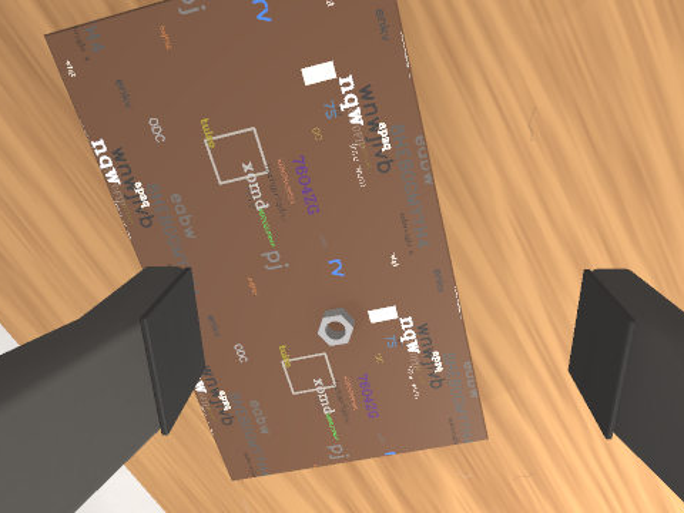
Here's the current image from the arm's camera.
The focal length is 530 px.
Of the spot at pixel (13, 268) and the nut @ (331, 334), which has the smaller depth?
nut @ (331, 334)
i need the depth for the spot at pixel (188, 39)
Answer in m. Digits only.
0.186
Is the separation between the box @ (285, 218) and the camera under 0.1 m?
No.
